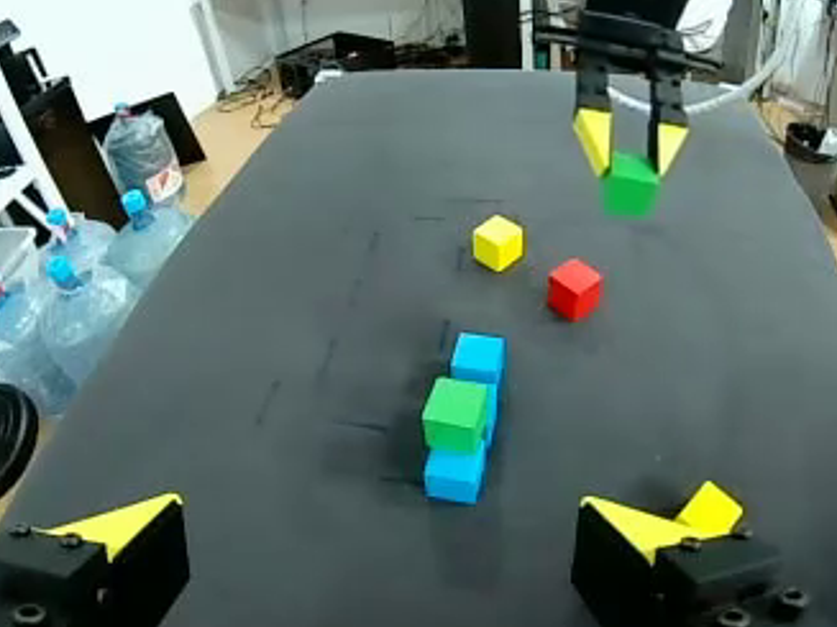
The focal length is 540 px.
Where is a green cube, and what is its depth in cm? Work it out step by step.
Pixel: (459, 405)
Endpoints: (449, 452), (461, 381)
Apparent size = sqrt((461 - 449)^2 + (452 - 381)^2) = 72 px
Actual size ≈ 4.1 cm
Depth = focal length * actual size / apparent size = 540 * 4.1 / 72 = 30.8 cm
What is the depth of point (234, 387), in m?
0.404
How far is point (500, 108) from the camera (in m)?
0.669
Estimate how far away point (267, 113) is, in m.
2.657
